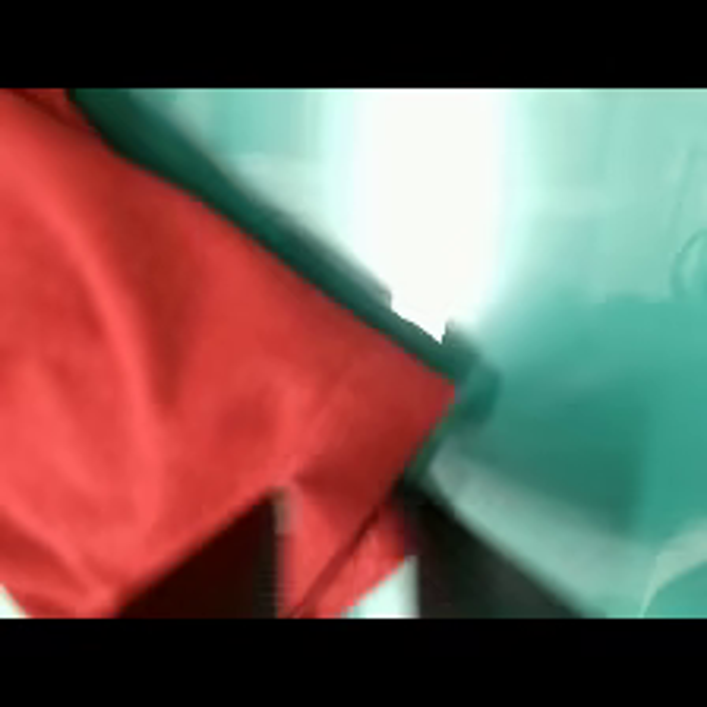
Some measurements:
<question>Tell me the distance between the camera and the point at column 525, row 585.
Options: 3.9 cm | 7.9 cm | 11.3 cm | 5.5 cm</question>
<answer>11.3 cm</answer>
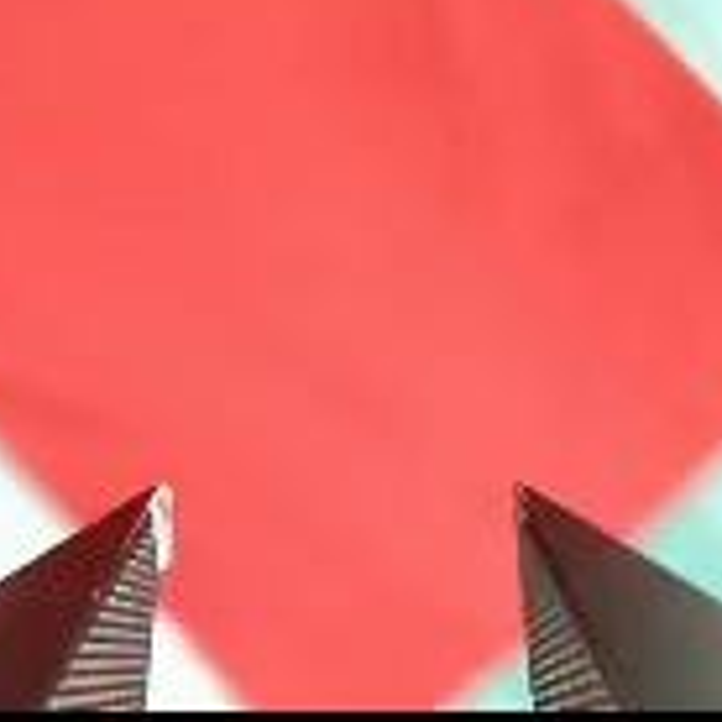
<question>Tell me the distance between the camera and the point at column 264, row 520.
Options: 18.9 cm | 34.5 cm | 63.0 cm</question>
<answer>34.5 cm</answer>
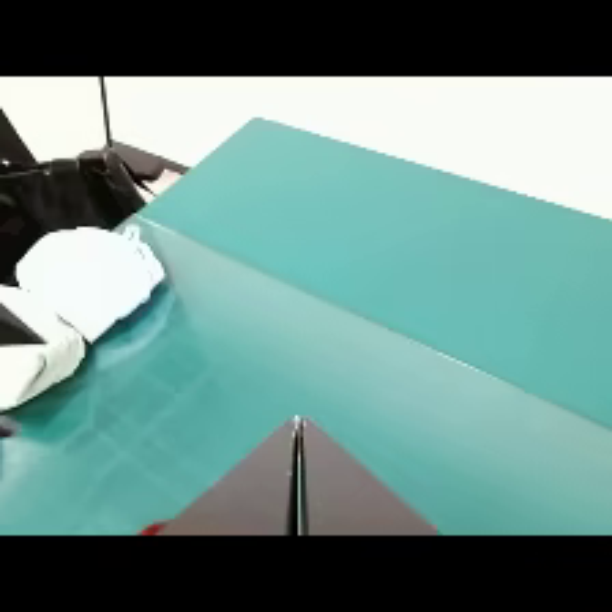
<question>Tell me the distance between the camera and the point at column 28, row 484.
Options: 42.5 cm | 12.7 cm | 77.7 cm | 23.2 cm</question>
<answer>77.7 cm</answer>
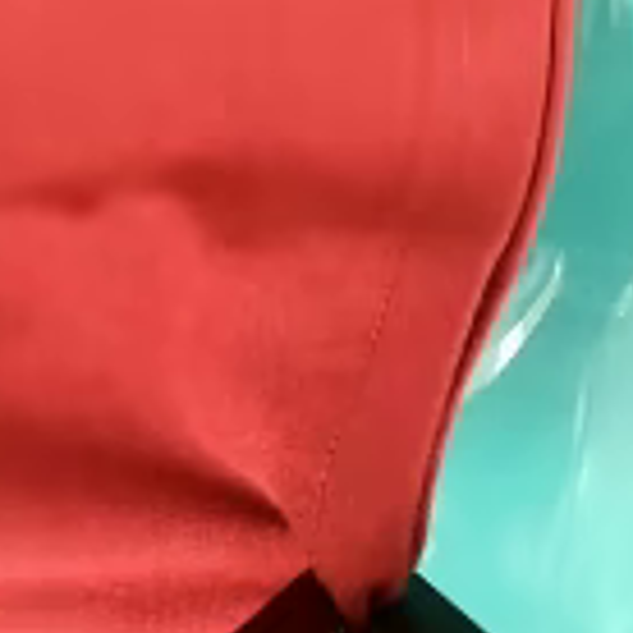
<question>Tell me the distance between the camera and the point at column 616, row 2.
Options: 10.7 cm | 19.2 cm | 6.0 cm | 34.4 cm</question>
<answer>19.2 cm</answer>
